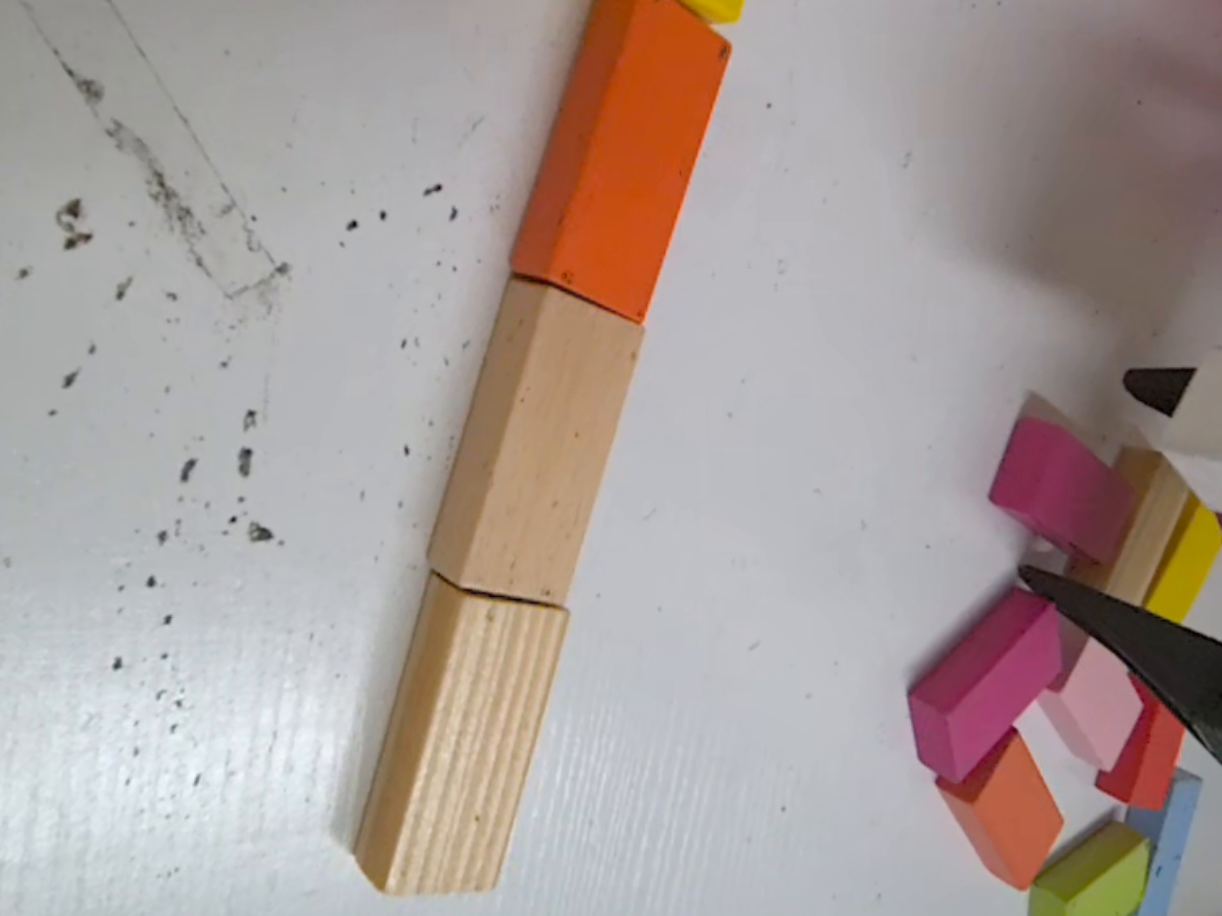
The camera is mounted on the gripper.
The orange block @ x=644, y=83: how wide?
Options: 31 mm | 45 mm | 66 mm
31 mm

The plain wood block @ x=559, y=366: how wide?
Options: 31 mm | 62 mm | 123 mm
31 mm

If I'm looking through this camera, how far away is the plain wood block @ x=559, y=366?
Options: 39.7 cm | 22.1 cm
22.1 cm

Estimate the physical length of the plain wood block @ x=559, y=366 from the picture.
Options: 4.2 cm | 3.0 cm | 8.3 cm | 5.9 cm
5.9 cm

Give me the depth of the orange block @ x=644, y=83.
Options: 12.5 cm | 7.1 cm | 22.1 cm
22.1 cm

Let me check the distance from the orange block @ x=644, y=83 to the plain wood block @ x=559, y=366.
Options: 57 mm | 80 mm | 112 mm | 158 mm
57 mm

